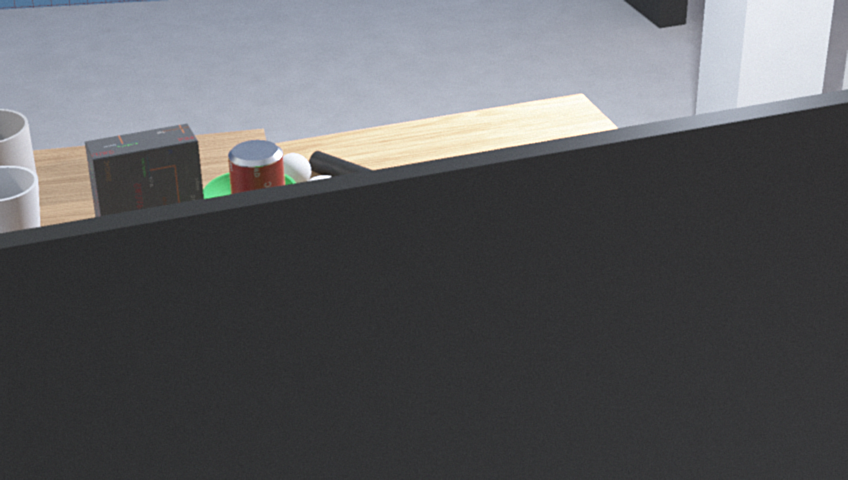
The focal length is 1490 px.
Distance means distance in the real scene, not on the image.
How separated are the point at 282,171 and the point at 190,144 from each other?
13.6 cm

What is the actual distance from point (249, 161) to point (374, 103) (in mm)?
2194

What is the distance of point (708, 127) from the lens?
3.550 feet

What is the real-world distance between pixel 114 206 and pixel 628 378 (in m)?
0.487

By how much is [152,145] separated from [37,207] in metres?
0.185

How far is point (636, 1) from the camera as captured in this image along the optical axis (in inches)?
160.57

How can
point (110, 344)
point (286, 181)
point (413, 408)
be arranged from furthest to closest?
point (286, 181)
point (413, 408)
point (110, 344)

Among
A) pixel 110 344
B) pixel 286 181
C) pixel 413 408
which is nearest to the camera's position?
pixel 110 344

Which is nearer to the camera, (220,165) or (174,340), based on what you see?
(174,340)

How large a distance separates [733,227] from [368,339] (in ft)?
0.963

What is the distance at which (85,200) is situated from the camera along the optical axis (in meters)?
1.642

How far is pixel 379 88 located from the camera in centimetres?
367.8

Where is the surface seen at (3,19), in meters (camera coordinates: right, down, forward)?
(-1.157, -0.607, 4.107)

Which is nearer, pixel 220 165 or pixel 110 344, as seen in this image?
pixel 110 344

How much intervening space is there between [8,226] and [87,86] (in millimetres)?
2361

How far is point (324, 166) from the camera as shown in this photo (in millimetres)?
1667

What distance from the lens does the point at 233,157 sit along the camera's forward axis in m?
1.434

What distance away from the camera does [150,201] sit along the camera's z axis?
1.348 m

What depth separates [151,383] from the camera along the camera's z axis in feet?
3.380

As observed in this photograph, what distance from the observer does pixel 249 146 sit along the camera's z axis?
145.2 cm

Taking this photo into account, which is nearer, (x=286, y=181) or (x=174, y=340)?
(x=174, y=340)

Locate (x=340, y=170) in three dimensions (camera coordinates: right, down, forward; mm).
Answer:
(-93, -77, 1655)

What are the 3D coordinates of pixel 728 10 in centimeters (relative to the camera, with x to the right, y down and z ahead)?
(63.8, -48.1, 312.6)
